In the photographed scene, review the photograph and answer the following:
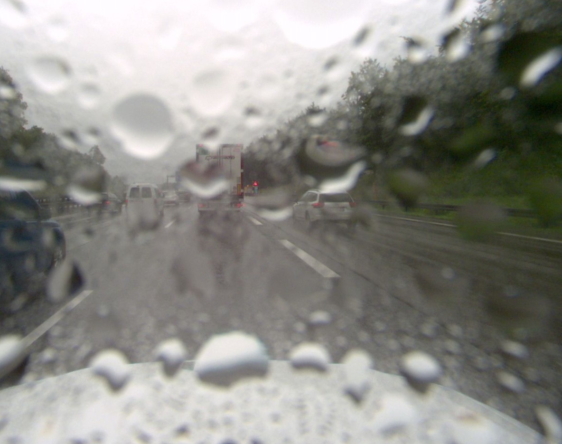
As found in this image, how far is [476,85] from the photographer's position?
105ft

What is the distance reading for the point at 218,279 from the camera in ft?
81.4

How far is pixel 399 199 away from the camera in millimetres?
35577

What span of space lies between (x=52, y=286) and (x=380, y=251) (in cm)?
721

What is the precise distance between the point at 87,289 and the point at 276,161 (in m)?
18.8

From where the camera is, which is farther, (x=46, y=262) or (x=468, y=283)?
(x=468, y=283)

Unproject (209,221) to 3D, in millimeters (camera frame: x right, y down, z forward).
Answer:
(-4042, -77, 24779)

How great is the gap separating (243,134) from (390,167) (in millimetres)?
38264

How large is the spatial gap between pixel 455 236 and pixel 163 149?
15137 mm

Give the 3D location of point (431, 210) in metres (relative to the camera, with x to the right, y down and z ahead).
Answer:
(7.83, -0.69, 26.34)

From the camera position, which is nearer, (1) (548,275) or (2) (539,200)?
(1) (548,275)

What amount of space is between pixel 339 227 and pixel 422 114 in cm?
2697

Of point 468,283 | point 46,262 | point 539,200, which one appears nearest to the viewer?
point 46,262

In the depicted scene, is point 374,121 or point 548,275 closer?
point 548,275

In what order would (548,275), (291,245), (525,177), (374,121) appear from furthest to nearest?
(374,121)
(525,177)
(291,245)
(548,275)

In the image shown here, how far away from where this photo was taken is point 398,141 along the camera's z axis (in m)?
47.7

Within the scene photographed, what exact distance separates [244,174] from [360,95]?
1272 inches

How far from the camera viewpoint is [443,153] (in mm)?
47372

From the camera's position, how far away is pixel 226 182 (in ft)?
81.1

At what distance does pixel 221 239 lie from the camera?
24.9 metres

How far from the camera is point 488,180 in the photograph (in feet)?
93.3

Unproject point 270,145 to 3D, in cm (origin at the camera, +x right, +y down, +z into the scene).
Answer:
(-74, -413, 2485)

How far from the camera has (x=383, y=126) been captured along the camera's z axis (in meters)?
40.5
